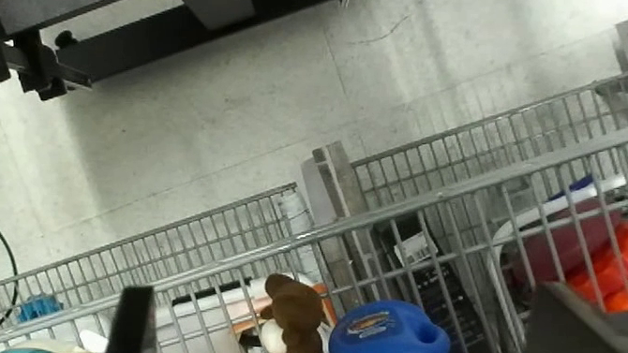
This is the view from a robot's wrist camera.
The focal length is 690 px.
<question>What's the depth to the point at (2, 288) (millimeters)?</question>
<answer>The point at (2, 288) sits about 1219 millimeters away.</answer>
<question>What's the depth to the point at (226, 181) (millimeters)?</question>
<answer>The point at (226, 181) sits about 1223 millimeters away.</answer>
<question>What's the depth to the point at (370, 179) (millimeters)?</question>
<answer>The point at (370, 179) sits about 1126 millimeters away.</answer>
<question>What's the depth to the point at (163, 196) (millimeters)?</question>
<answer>The point at (163, 196) sits about 1224 millimeters away.</answer>
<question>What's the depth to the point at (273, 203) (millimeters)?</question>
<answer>The point at (273, 203) sits about 1108 millimeters away.</answer>
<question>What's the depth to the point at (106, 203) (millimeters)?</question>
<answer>The point at (106, 203) sits about 1226 millimeters away.</answer>
